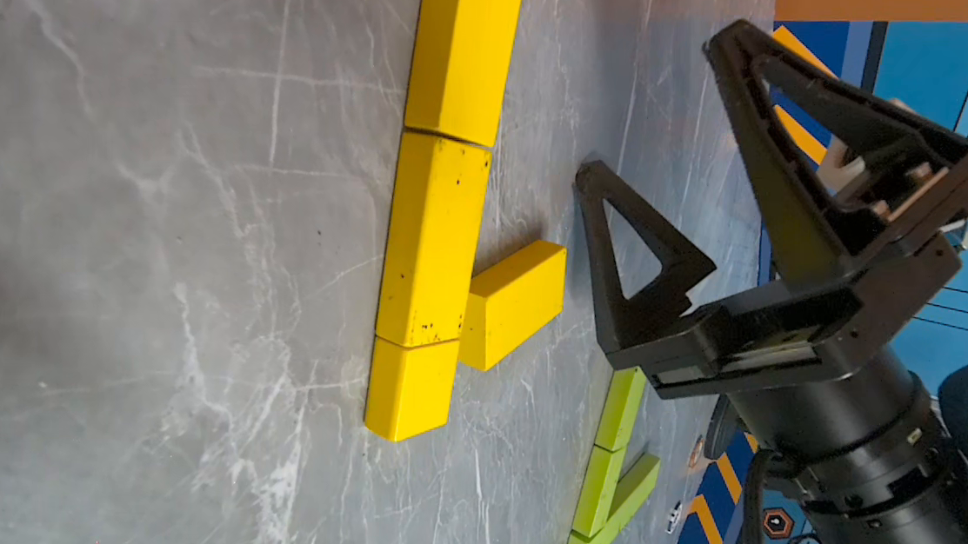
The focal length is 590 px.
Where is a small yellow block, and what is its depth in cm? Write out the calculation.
Pixel: (410, 394)
Edges: (406, 438), (416, 348)
Span in pixels = sqrt((416 - 406)**2 + (438 - 348)**2) = 91 px
Physical span ~ 2.9 cm
Depth = focal length * physical span / span in pixels = 590 * 2.9 / 91 = 18.8 cm
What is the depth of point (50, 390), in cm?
11.7
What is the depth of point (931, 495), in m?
0.20
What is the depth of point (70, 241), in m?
0.11
